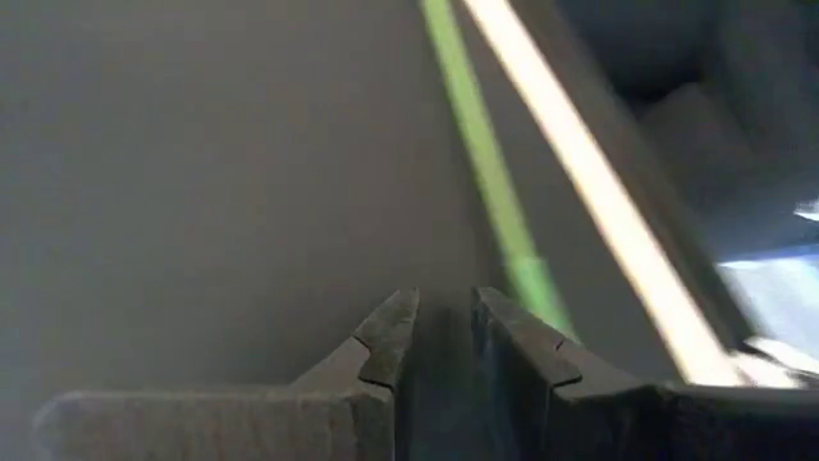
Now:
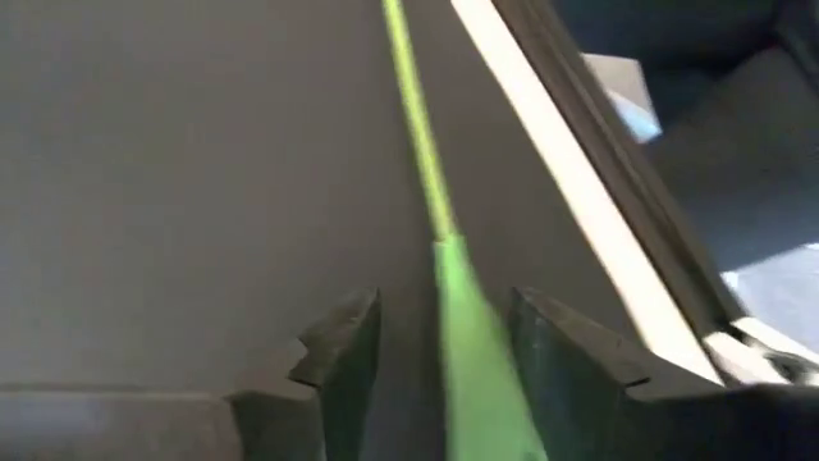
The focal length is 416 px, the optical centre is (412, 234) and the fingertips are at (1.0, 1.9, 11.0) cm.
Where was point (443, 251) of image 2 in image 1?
[526, 274]
